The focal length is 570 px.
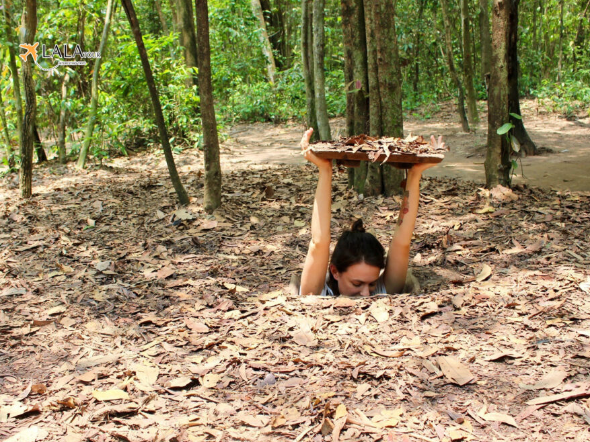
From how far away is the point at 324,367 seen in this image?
2925mm

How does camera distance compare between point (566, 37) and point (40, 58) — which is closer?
point (40, 58)

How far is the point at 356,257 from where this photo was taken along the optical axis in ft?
12.2

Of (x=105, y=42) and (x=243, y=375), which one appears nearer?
(x=243, y=375)

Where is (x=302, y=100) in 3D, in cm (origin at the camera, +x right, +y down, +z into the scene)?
(18, -300, 1414)

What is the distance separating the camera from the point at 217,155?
230 inches

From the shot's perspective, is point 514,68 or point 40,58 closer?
point 514,68

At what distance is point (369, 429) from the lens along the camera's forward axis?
241 centimetres

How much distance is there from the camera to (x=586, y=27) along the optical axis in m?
17.8

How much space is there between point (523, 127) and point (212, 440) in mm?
7902

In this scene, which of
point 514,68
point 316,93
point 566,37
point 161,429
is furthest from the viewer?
point 566,37

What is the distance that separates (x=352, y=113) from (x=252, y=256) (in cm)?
252

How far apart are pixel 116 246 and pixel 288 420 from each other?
313cm

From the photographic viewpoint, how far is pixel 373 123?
245 inches

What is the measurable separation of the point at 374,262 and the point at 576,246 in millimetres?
1705

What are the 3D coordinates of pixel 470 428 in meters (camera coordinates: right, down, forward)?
(0.74, 0.88, 2.40)

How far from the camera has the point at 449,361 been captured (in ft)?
9.49

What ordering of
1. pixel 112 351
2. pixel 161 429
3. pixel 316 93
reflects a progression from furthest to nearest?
1. pixel 316 93
2. pixel 112 351
3. pixel 161 429

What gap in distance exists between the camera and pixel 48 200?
7.04 metres

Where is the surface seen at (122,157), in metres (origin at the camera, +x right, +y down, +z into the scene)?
(-3.12, -1.15, 10.21)

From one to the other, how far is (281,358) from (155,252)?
7.36ft

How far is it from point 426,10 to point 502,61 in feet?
35.4

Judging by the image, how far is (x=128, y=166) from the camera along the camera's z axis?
9.43 m
